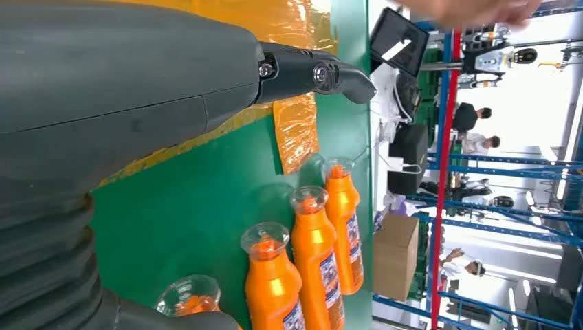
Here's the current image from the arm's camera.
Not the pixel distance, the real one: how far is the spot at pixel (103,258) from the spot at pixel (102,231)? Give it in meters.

The 3D distance between the spot at pixel (103,258) and the spot at pixel (102,231) comes to 0.023m.

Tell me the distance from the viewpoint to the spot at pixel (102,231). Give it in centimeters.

Looking through the camera, the spot at pixel (102,231) is about 23.9cm away.

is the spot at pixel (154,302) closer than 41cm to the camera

Yes.

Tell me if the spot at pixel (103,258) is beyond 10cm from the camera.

Yes.

